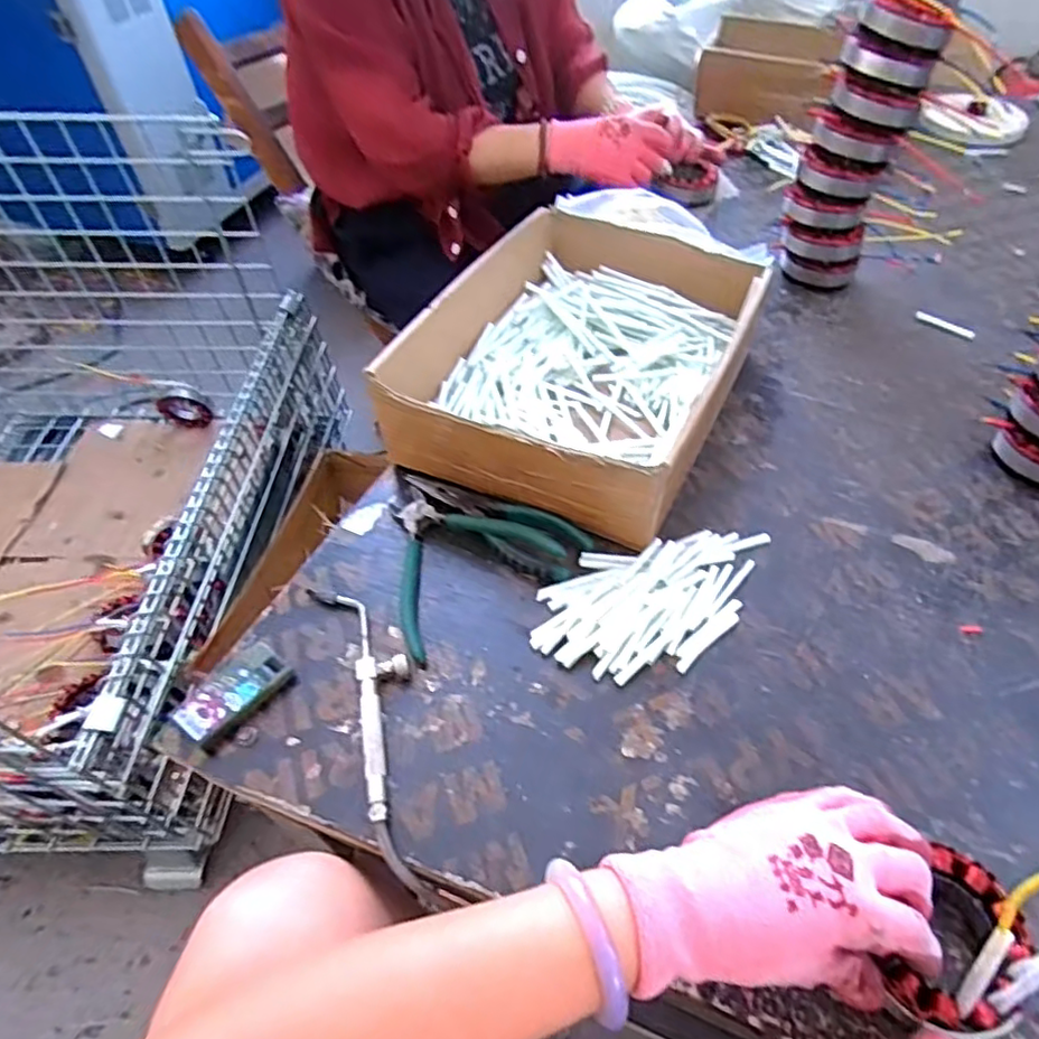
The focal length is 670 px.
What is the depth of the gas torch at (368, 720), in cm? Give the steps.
Opposite edges: (323, 591), (386, 823)
Actual span parallel to the image plane ≈ 15.6 cm
Apparent span = sqrt((386 - 323)^2 + (823 - 591)^2) = 240 px
Distance = focal length * actual span / apparent span = 670 * 15.6 / 240 = 43.5 cm
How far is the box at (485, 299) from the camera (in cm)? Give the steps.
Opposite edges: (373, 359), (691, 471)
Actual span parallel to the image plane ≈ 30.1 cm
Apparent span = sqrt((691 - 373)^2 + (471 - 359)^2) = 337 px
Distance = focal length * actual span / apparent span = 670 * 30.1 / 337 = 59.8 cm
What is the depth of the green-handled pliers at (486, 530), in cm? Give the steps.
Opposite edges: (402, 638), (574, 527)
Actual span parallel to the image plane ≈ 15.0 cm
Apparent span = sqrt((574 - 402)^2 + (638 - 527)^2) = 205 px
Distance = focal length * actual span / apparent span = 670 * 15.0 / 205 = 49.0 cm
